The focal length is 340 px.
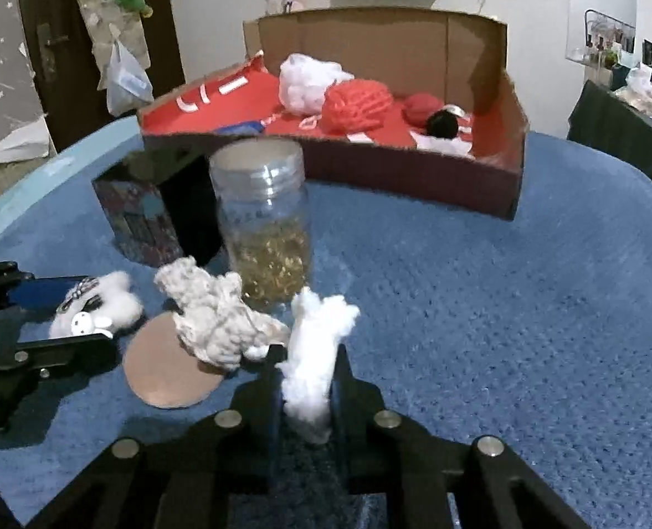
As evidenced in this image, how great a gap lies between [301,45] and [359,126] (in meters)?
0.221

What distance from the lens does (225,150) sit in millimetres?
140

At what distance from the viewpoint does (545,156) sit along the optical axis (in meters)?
0.306

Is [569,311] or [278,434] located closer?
[278,434]

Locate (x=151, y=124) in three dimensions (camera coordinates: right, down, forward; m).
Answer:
(-0.184, -0.152, 0.306)

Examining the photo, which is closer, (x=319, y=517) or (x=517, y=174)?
(x=319, y=517)

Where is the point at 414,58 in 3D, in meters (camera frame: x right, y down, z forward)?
(0.120, -0.272, 0.380)

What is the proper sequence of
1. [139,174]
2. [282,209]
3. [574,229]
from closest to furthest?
[282,209] → [139,174] → [574,229]

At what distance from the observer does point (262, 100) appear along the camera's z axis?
16.89 inches

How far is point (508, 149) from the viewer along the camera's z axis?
0.184 meters

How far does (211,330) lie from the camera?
5.17 inches

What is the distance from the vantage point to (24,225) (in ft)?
0.884

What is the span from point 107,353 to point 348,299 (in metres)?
0.124

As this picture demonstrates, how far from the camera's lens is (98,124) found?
1.113 m

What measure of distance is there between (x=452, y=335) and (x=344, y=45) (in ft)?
1.390

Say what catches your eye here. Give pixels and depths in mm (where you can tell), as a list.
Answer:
- black pompom (443, 124): 298 mm
- dark patterned box (149, 212): 166 mm
- open cardboard box (471, 184): 209 mm
- white cotton tuft (313, 356): 104 mm
- clear jar (263, 223)
- white puff (307, 82): 346 mm

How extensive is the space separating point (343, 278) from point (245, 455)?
4.96 inches

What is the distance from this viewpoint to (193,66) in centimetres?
143.1
